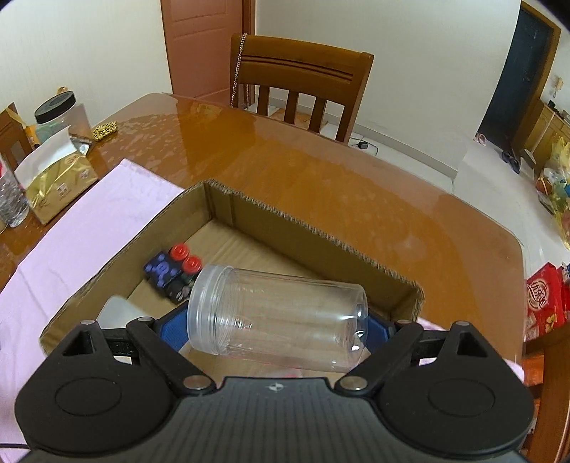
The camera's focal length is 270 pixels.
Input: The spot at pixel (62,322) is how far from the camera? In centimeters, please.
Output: 17.7 cm or so.
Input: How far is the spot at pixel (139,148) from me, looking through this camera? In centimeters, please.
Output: I'd say 43.5 cm.
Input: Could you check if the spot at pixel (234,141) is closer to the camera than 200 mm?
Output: no
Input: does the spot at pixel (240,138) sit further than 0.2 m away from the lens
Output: yes
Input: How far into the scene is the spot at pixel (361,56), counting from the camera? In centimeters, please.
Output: 49.7 cm, roughly.
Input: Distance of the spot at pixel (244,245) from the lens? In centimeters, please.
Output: I'd say 30.3 cm.
